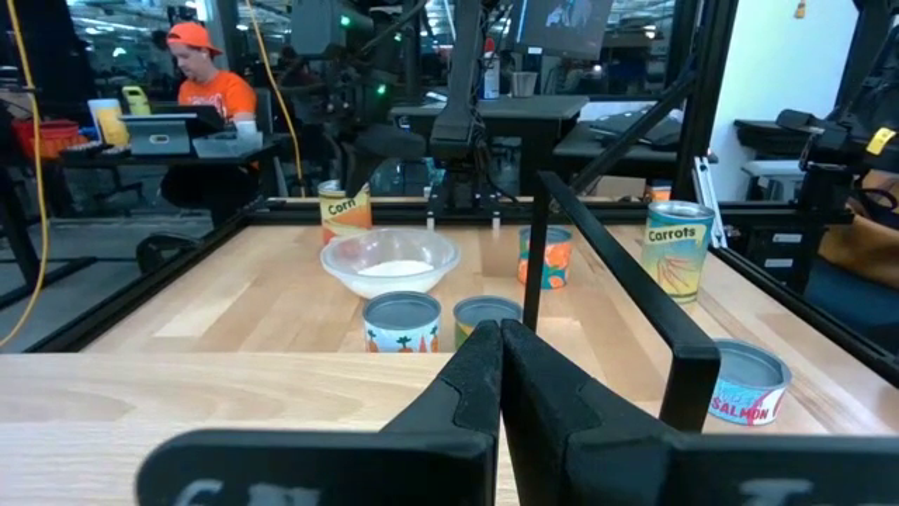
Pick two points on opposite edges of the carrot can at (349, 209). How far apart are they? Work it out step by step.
Real span: about 6.4 cm
Edge pixels: (320, 212), (369, 208)
Apparent span = sqrt((369 - 320)^2 + (212 - 208)^2) = 49 px
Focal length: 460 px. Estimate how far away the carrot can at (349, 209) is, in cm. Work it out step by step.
Depth = focal length * real span / apparent span = 460 * 6.4 / 49 = 60.1 cm
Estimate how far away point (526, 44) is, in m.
1.016
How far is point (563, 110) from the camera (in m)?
1.145
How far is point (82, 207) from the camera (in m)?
3.511
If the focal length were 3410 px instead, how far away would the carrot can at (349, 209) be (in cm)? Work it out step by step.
Depth = focal length * real span / apparent span = 3410 * 6.4 / 49 = 445.4 cm
